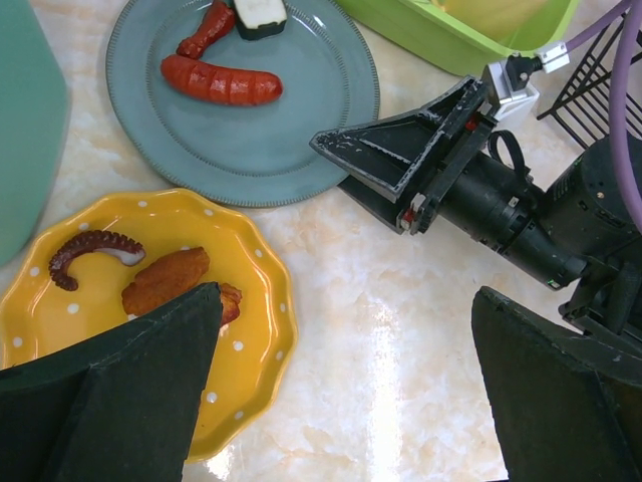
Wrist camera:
**If I add a logo on one half, which half keeps it off the part of the yellow plate @ (x=49, y=316), left or right?**
Right.

**Would at least one of these be false in the camera view: 'the red sausage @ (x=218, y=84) is left of the gripper', 'the gripper is right of the red sausage'?**
No.

